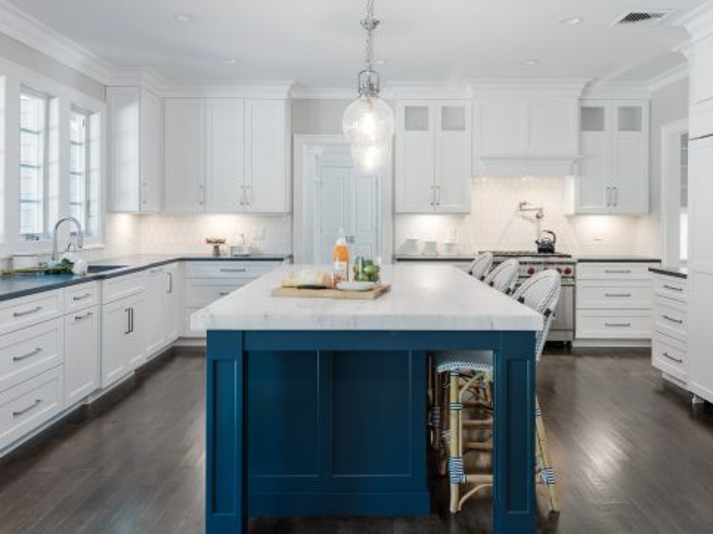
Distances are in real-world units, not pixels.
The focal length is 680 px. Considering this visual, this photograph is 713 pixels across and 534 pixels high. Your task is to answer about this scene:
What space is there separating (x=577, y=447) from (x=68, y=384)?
3.12 m

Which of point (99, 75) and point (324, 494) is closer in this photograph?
point (324, 494)

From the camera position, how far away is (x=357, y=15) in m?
4.86

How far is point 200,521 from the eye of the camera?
9.35 ft

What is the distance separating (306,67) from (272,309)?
4.36 metres

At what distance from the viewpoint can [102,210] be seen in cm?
635

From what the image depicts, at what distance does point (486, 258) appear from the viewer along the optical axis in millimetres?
4803

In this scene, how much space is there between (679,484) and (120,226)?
18.1ft

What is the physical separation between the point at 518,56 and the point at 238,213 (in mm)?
3215

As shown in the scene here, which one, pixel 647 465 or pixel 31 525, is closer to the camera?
pixel 31 525

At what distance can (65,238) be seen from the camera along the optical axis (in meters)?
5.62

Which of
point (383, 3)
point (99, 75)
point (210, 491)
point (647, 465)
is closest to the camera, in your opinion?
point (210, 491)

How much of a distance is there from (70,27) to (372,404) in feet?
12.9

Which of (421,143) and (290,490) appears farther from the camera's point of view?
(421,143)

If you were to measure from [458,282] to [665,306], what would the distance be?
8.07 feet

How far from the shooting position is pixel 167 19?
197 inches

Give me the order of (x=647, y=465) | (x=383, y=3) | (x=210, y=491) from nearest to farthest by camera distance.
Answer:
(x=210, y=491) → (x=647, y=465) → (x=383, y=3)

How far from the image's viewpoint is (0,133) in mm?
4597

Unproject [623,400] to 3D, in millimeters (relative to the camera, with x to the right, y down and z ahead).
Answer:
(1922, 961, 4874)

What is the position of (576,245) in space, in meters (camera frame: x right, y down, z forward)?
(2.45, -0.24, 7.56)

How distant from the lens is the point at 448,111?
7.19 m

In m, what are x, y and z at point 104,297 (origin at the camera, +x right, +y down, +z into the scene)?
(-1.79, 0.21, 4.85)

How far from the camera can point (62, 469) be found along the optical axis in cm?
346
